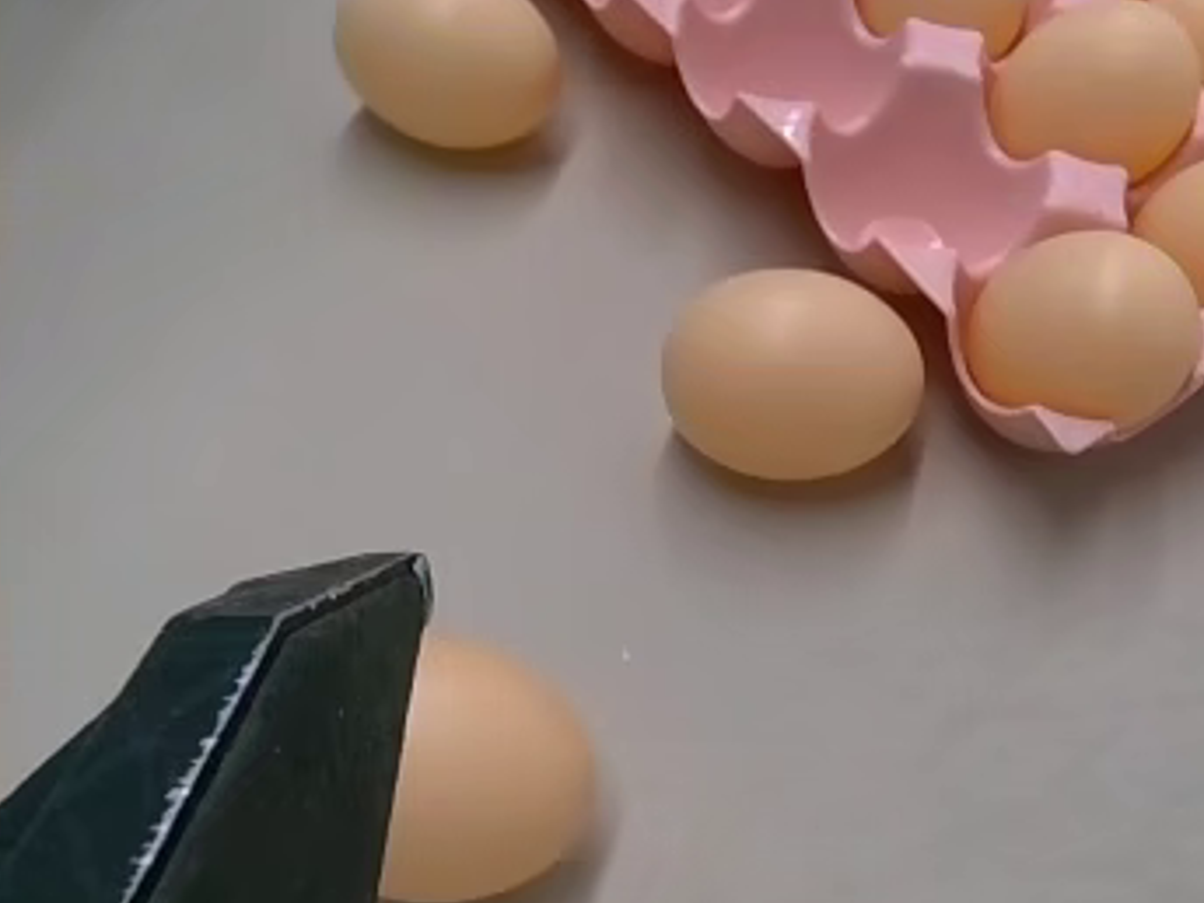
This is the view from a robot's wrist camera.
Looking at the egg near 789,369, how wide is it?
A) 0.030m B) 0.047m
B)
distance from camera to the egg near 789,369?
A) 0.153m B) 0.062m C) 0.240m D) 0.097m
C)
